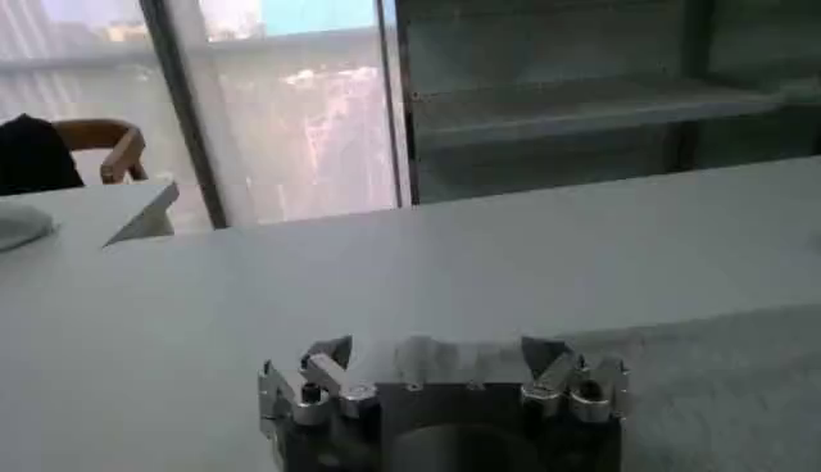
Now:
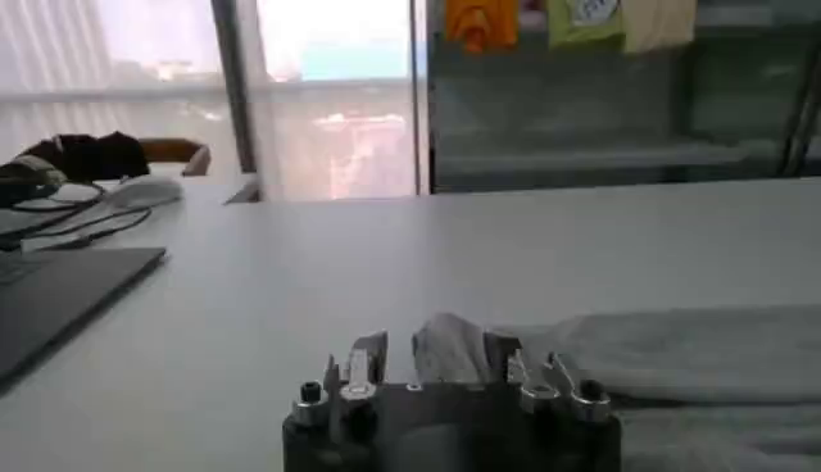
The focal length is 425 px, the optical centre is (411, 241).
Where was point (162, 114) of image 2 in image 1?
[81, 88]
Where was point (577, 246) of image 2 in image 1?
[667, 318]
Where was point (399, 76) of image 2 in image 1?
[364, 26]
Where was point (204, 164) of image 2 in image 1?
[135, 150]
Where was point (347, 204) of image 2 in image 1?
[288, 233]
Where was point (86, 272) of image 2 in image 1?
out of view
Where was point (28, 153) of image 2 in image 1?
out of view
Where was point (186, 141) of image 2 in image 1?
[112, 123]
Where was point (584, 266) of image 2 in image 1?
[700, 376]
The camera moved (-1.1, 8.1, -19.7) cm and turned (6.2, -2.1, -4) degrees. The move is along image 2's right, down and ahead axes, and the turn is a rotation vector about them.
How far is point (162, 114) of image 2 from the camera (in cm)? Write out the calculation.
In image 1: (81, 88)
Lens distortion: small
With the camera's turn undone = (81, 88) rotated by (-6.2, 2.1, 4) degrees = (125, 121)
Shift in x = 125 - 162 = -37 px
Pixels from centre = 125 - 411 = -286 px
Depth = (focal length * move right - pixels from centre * move ahead) / shift = (425 * (-1.1) - (-286) * (-19.7)) / (-37) = (-467.5 - 5634.2) / (-37) = -6101.7 / (-37) = 164.9 cm
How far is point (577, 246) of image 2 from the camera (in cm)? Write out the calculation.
In image 1: (667, 318)
Lens distortion: small
With the camera's turn undone = (667, 318) rotated by (-6.2, 2.1, 4) degrees = (689, 388)
Shift in y = 388 - 246 = 142 px
Pixels from centre = 388 - 241 = 147 px
Depth = (focal length * move down - pixels from centre * move ahead) / shift = (425 * 8.1 - 147 * (-19.7)) / 142 = (3442.5 - (-2895.9)) / 142 = 6338.4 / 142 = 44.6 cm
